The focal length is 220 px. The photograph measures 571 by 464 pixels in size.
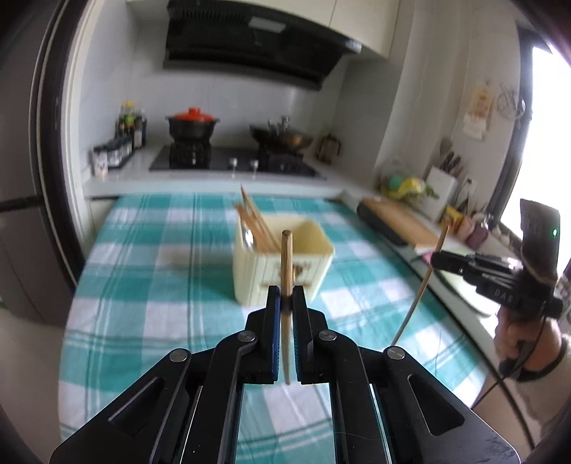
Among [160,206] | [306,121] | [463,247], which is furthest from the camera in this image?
[306,121]

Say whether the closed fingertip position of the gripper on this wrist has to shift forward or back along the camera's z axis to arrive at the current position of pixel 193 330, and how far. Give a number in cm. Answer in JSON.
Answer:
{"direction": "forward", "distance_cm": 18.7}

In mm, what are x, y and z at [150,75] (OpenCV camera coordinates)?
(-696, -839, 758)

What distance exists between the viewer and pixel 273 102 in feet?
3.643

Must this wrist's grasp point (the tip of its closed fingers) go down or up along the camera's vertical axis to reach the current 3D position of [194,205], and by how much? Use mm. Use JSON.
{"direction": "up", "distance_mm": 132}

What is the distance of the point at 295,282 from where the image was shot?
37.3cm

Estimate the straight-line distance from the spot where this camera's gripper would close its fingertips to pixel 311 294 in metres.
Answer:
0.296

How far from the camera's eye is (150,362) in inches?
9.61

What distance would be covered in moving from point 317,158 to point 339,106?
0.388 m

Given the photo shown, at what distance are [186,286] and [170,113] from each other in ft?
3.358

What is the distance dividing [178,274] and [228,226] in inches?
8.80

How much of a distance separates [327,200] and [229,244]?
0.513 m

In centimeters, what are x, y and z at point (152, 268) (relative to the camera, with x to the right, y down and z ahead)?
(-27.2, 6.8, 39.8)

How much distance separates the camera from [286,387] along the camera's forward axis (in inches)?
10.71

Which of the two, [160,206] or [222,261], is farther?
[160,206]

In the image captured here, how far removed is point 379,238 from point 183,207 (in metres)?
0.660

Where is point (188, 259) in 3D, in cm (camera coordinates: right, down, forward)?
(-20.8, 5.1, 44.9)

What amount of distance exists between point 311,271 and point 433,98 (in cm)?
112.2

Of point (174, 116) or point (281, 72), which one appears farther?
point (281, 72)

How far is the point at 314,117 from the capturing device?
1.244 m

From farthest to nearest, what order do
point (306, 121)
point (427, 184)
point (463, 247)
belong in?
point (306, 121) > point (427, 184) > point (463, 247)

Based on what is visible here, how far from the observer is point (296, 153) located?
39.51 inches

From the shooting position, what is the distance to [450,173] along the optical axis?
807mm

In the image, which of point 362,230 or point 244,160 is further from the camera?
point 244,160

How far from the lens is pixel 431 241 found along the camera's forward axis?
641mm

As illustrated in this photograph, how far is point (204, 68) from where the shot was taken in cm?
80.6

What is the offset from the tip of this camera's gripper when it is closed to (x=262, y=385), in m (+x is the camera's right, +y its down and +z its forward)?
(-0.031, 0.183, 0.138)
